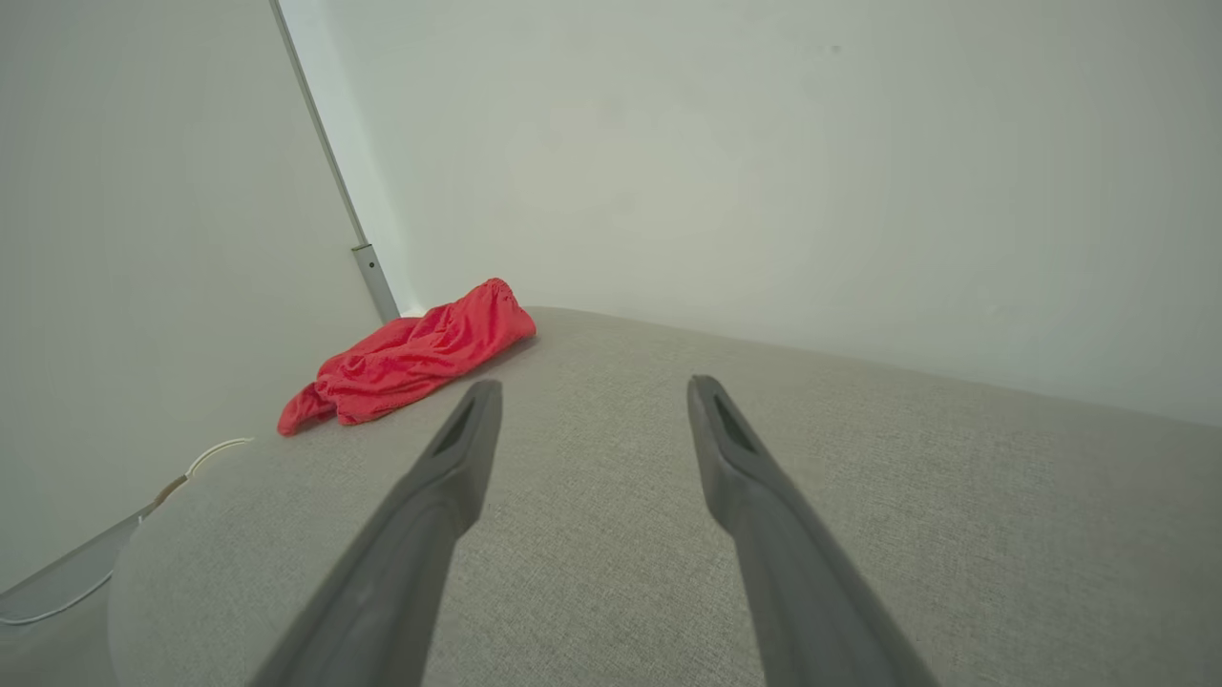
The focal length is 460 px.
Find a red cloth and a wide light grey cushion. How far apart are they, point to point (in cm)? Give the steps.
Red cloth: at (426, 349), depth ≈ 46.6 cm
Wide light grey cushion: at (1020, 507), depth ≈ 23.0 cm
Gap in the image plane ≈ 40.8 cm
Depth gap = 46.6 - 23.0 = 23.6 cm
Distance = sqrt(gap in the image plane^2 + depth gap^2) = sqrt(40.8^2 + 23.6^2) = 47.1 cm
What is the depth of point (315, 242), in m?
0.99
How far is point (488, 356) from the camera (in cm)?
44.9
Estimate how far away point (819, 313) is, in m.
0.56
